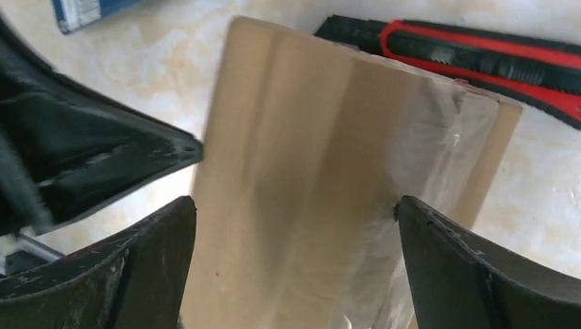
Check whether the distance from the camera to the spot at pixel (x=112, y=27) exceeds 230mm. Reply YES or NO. YES
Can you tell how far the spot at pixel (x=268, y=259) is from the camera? Approximately 15cm
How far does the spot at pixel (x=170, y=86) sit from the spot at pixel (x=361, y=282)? Approximately 25cm
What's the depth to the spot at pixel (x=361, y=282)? Approximately 15cm
